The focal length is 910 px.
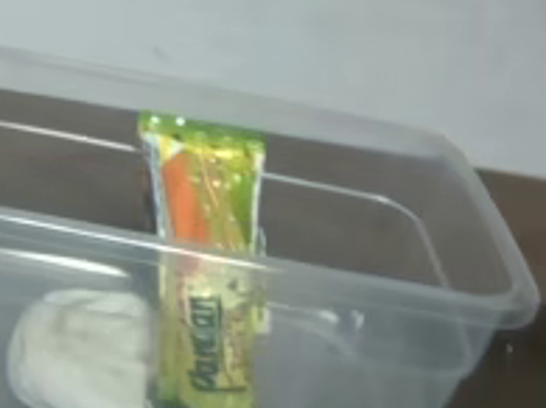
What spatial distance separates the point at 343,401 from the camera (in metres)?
0.315

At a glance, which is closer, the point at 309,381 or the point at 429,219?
the point at 309,381

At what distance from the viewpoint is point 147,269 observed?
0.910 ft

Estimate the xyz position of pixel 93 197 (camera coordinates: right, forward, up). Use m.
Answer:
(-0.079, 0.397, 0.003)

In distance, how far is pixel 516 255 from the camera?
0.321 meters

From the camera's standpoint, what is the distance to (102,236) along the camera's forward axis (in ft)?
0.881

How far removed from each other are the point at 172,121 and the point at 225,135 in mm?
23

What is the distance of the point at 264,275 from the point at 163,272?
0.030 metres

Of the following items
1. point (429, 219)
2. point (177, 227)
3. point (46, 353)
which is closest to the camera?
point (46, 353)

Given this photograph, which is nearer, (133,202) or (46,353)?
(46,353)

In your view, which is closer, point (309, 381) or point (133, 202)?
point (309, 381)

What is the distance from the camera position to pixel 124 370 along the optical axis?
0.302 m

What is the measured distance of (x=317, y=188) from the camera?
39.9 centimetres

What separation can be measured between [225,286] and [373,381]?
6.3 cm

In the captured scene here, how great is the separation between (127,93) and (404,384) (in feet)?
0.522

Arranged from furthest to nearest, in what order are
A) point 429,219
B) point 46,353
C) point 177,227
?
point 429,219 → point 177,227 → point 46,353

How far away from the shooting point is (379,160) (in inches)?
15.36

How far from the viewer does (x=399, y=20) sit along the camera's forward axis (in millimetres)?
604

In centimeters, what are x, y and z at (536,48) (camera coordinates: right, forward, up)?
(16.3, 62.4, 9.8)

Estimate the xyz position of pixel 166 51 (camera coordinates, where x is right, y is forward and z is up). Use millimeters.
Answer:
(-70, 593, 99)

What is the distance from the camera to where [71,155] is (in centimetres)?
38.3

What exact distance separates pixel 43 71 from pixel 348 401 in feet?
0.578

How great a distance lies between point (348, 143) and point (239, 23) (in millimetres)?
229
